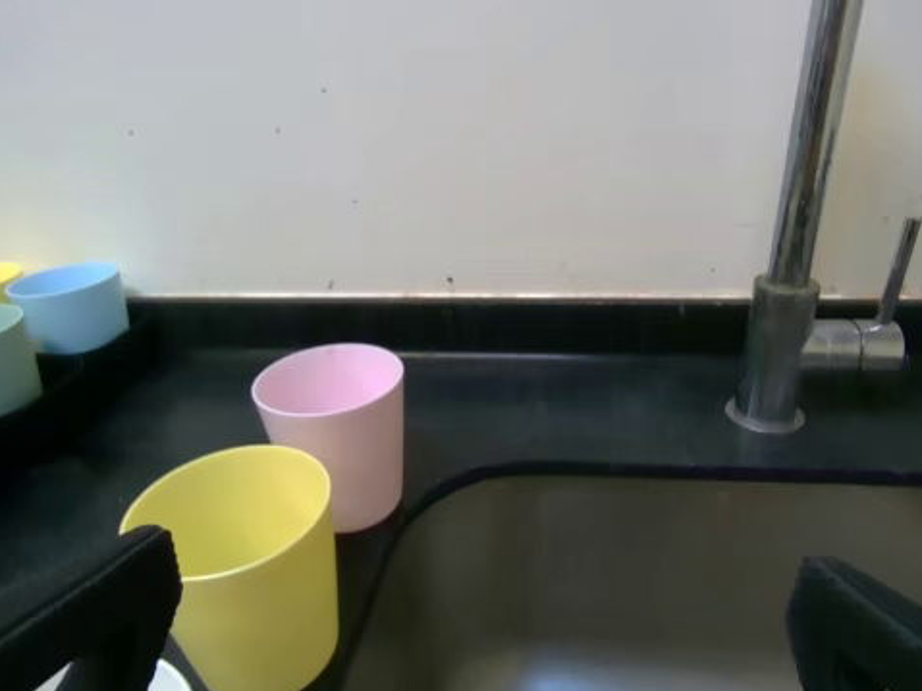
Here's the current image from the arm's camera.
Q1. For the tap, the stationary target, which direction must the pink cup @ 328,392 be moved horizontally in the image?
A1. right

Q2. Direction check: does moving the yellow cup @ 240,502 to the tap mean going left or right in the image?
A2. right

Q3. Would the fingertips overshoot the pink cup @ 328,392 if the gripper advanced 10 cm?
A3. no

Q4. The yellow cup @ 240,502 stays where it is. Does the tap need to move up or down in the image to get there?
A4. down

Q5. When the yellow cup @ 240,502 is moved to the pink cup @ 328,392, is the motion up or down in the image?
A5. up

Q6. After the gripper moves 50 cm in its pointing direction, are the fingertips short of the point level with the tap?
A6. no

